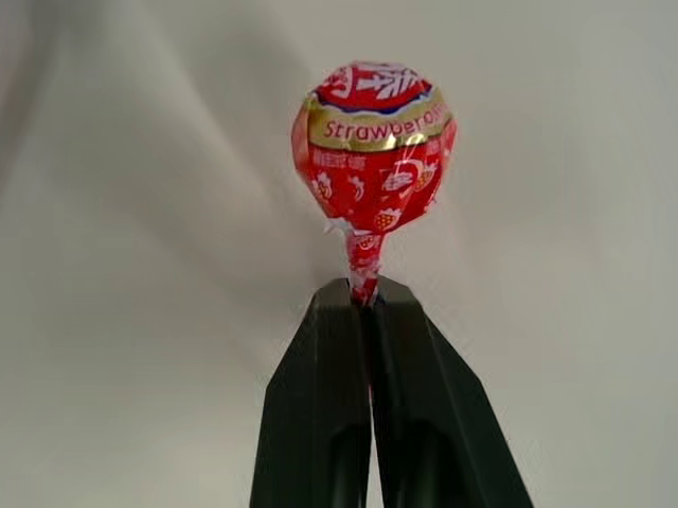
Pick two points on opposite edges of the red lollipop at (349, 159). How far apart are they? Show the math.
Actual size: about 2.8 cm
Edges: (293, 122), (427, 210)
Apparent size = sqrt((427 - 293)^2 + (210 - 122)^2) = 160 px
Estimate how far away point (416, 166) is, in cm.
6.8
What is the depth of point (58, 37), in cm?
9.5
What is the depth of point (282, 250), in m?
0.104
